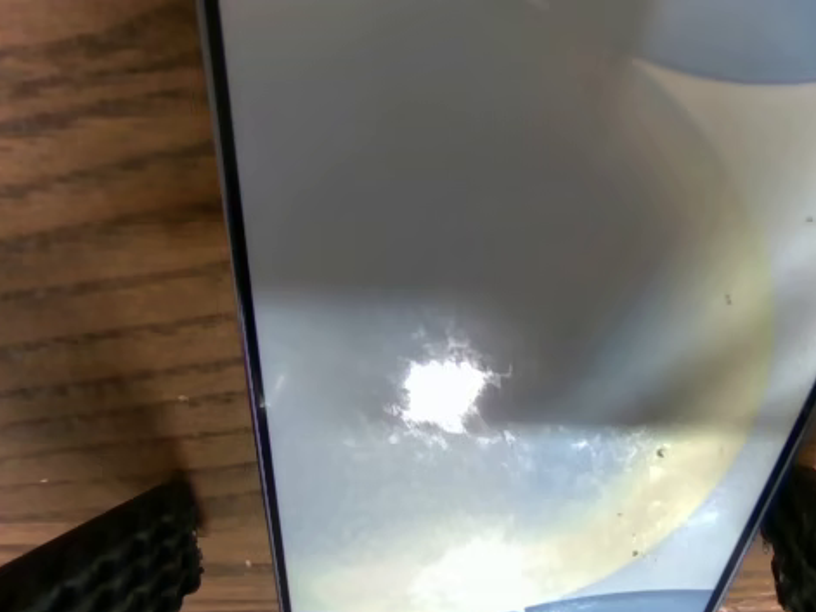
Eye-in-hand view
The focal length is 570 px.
hand-cam up/down offset from the gripper's centerline to the phone ... 6 centimeters up.
the phone side relative to gripper (left/right) ... Right.
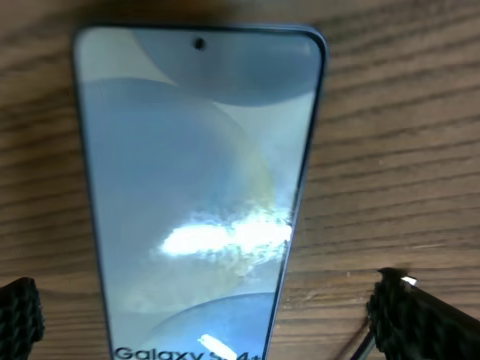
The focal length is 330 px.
hand-cam up/down offset from the gripper's centerline to the phone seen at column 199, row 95 ... 5 centimeters up.
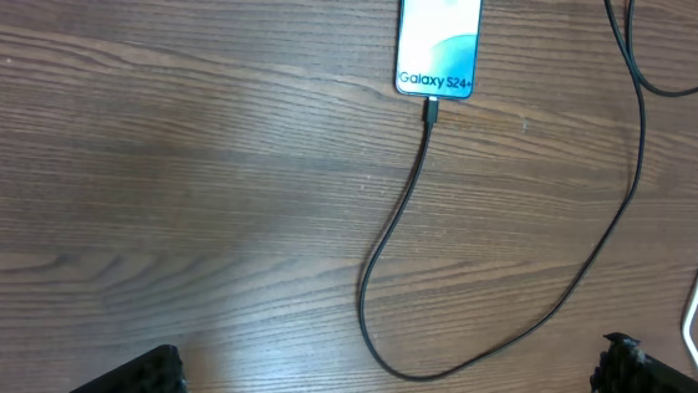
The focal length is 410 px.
hand-cam up/down offset from the gripper's centerline to the phone ... 8 centimeters up.
